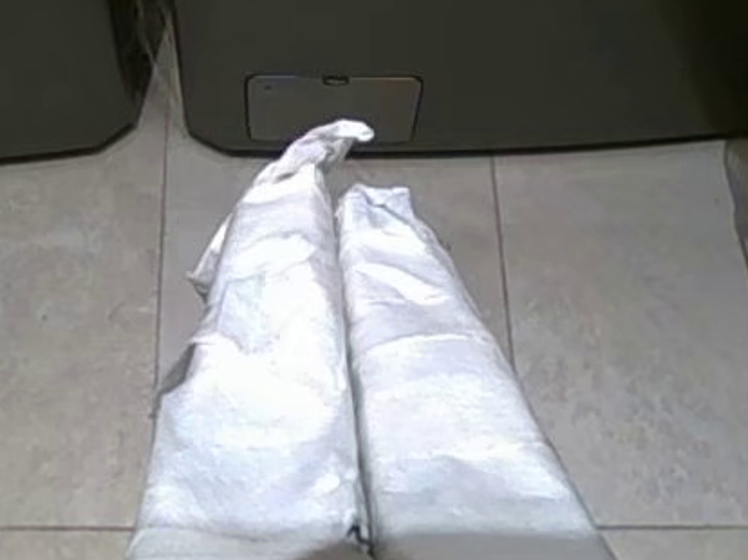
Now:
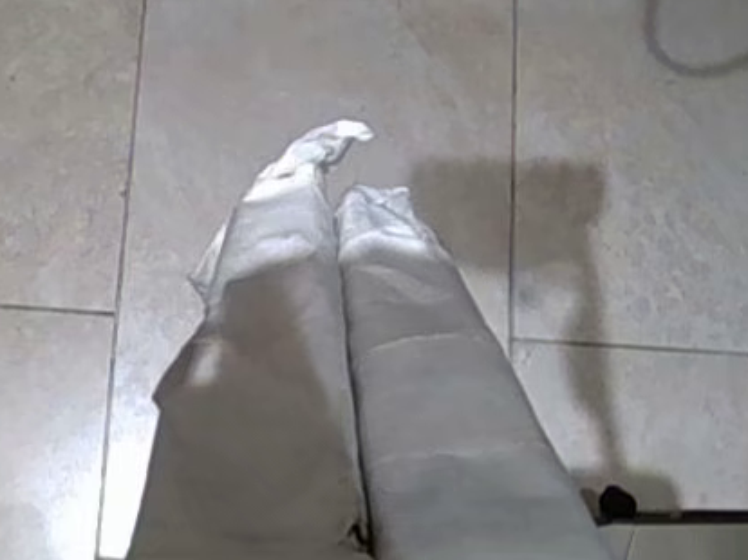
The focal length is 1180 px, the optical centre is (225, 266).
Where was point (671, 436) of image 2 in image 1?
out of view
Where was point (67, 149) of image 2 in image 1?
[97, 377]
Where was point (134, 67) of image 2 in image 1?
[155, 301]
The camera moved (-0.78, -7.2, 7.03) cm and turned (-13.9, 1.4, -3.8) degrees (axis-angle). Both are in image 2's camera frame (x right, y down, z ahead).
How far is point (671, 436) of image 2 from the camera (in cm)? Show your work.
Match in image 1: out of view, so can't triangulate
Estimated depth ≈ 100.2 cm
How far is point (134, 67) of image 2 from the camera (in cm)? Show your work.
Match in image 1: (155, 301)
Lens distortion: small
Corrected for the turn = (155, 301) rotated by (13.9, -1.4, 3.8) degrees = (131, 5)
Parallax in y = 5 - 67 = -62 px
Pixels from centre = 5 - 266 = -261 px
Depth = (focal length × move down - pixels from centre × move ahead) / parallax = (1180 × (-7.2) - (-261) × 7.03) / (-62) = (-8496 - (-1834.83)) / (-62) = -6661.17 / (-62) = 107.4 cm
